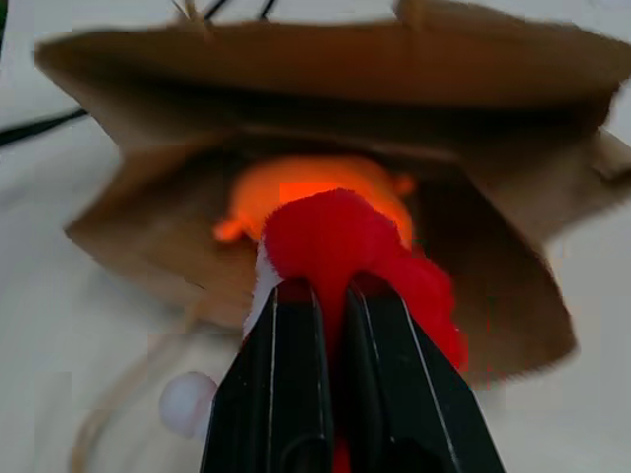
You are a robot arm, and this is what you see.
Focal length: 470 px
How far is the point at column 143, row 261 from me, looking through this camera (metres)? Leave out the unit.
0.201

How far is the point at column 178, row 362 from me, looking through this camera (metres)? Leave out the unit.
0.203

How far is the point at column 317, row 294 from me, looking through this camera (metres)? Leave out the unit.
0.083

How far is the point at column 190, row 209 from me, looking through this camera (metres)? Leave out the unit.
0.225

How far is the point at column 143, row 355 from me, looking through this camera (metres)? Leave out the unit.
0.206

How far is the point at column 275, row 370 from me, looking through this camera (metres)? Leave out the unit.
0.062

